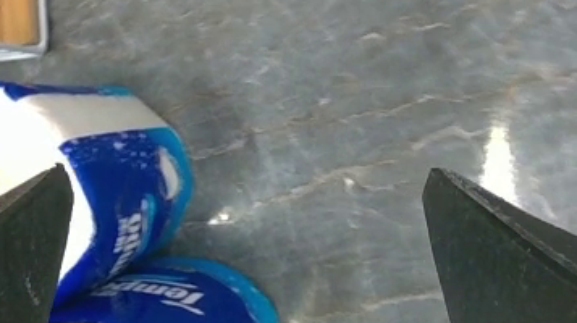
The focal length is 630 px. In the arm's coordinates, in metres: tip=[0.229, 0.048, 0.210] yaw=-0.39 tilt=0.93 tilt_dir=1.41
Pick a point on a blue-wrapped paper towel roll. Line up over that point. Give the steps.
Blue-wrapped paper towel roll: at (4, 131)
Going straight down, the gripper lands at: (358, 142)
Error right in the image ≈ -0.136 m
Error up in the image ≈ 0.009 m
Image right, in the arm's axes = (cos(yaw), sin(yaw)) = (cos(-0.39), sin(-0.39)) = (0.925, -0.380)
Image up, in the arm's axes = (-sin(yaw), cos(yaw)) = (0.380, 0.925)
Move = error right × image right + error up × image up = -0.136 × (0.925, -0.380) + 0.009 × (0.380, 0.925) = (-0.122, 0.060) m
Target = tip + move = (0.229, 0.048) + (-0.122, 0.060) = (0.107, 0.108) m
Distance to move = √((-0.122)² + 0.060²) = 0.136 m
Lined up before the move (within 0.02 m)? 0.136 ≥ 0.02, so no
